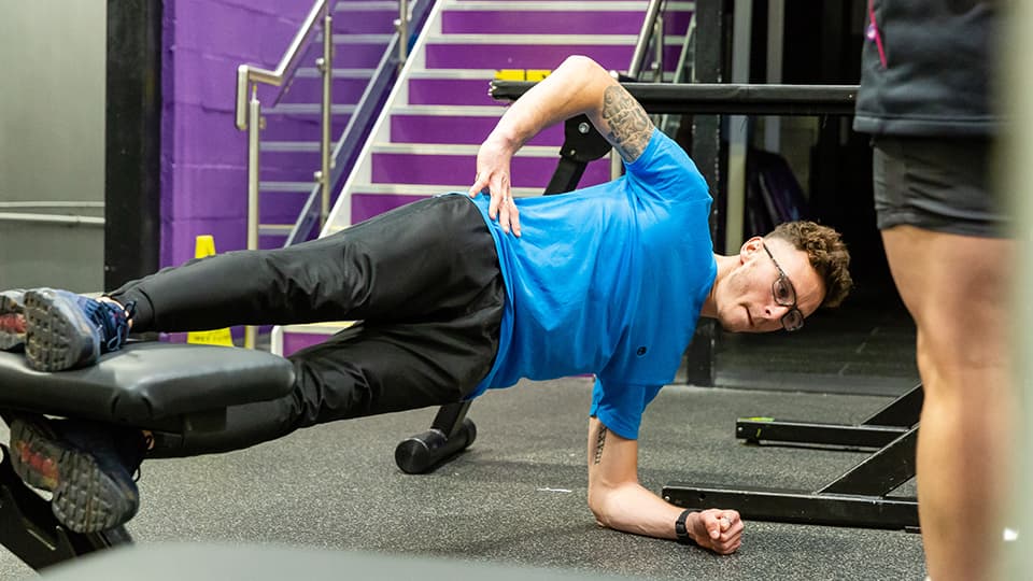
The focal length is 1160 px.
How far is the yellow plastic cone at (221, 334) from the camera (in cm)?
410.9
